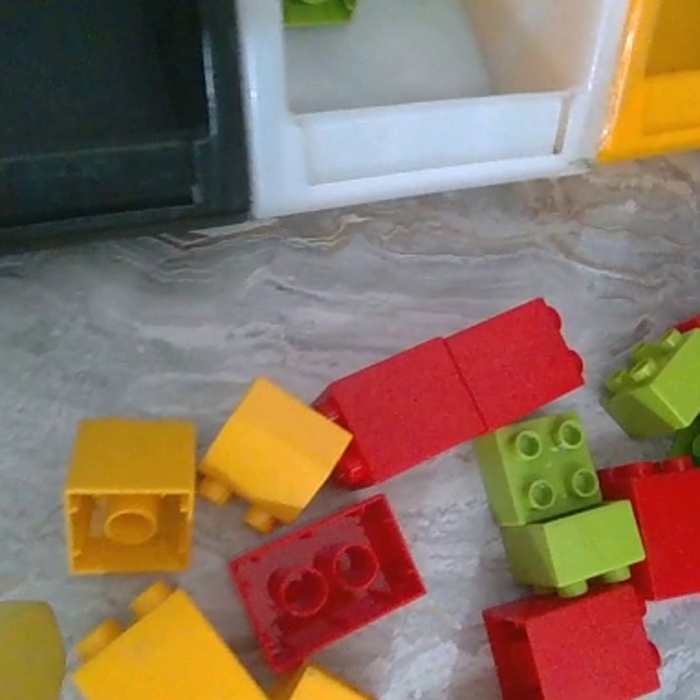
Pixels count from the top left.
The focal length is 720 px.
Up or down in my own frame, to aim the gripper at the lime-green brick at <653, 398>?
down
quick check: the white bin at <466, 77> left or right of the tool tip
right
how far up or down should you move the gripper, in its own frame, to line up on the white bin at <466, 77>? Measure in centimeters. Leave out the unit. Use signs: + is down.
-5.5
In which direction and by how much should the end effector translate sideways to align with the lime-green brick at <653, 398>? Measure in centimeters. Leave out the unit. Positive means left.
-7.9
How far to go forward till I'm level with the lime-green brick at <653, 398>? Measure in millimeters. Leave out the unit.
144
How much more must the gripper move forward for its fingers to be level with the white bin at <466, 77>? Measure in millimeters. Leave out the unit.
232
